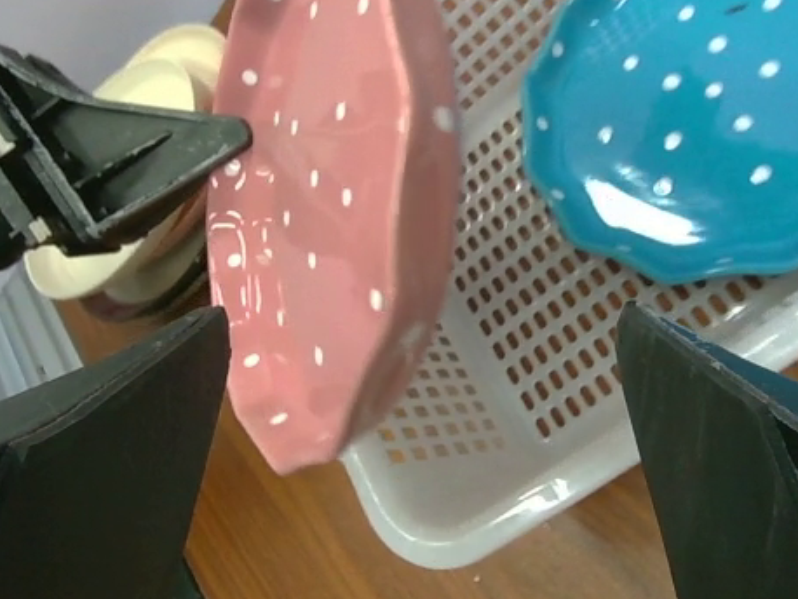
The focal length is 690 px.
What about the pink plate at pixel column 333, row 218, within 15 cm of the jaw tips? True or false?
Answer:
True.
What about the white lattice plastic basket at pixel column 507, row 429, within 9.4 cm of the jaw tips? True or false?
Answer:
False.
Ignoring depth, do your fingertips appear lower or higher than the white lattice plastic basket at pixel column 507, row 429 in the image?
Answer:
Higher.
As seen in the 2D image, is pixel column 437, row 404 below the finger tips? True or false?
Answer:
True.
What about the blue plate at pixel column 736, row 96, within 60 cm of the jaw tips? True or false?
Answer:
True.
